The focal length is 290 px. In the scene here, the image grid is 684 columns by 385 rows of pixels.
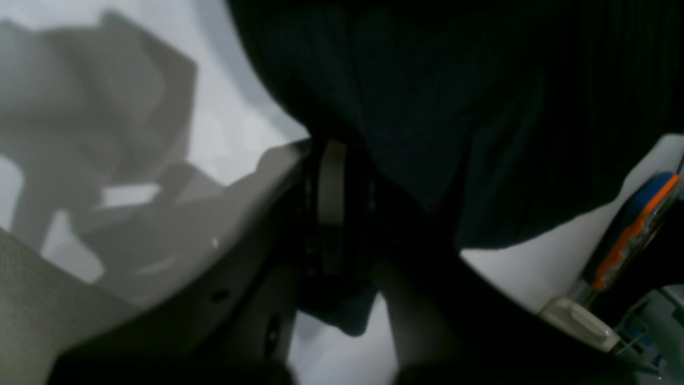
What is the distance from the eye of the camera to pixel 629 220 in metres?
0.35
